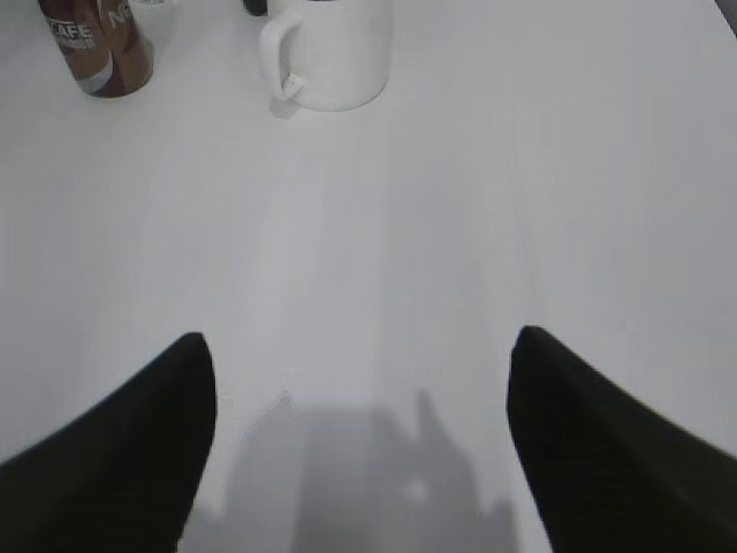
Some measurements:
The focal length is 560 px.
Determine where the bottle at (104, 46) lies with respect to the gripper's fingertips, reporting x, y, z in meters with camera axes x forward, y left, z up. [0.275, 0.184, 0.171]
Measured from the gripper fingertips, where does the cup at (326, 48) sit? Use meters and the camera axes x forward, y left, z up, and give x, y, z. [0.257, 0.029, 0.163]
